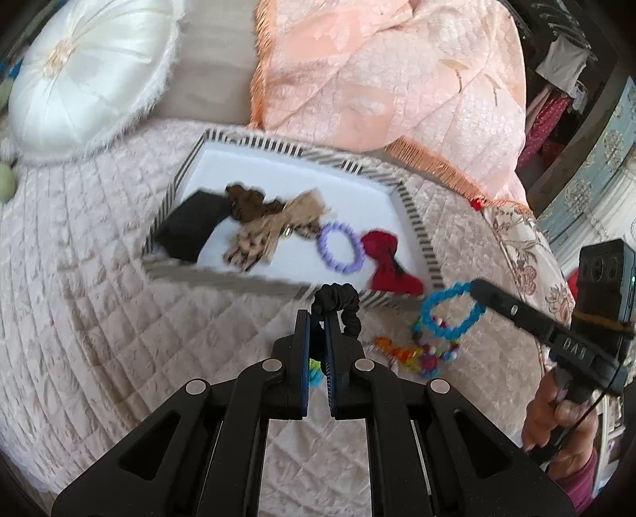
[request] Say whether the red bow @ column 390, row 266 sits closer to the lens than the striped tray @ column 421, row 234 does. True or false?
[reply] true
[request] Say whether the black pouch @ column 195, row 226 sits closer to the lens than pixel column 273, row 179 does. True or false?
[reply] true
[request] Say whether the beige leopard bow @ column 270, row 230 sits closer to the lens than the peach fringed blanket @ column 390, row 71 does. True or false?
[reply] true
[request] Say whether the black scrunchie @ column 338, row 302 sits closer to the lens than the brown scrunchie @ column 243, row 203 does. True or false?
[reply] true
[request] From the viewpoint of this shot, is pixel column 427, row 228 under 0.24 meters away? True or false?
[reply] false
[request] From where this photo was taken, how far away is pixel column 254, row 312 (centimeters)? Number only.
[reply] 21.8
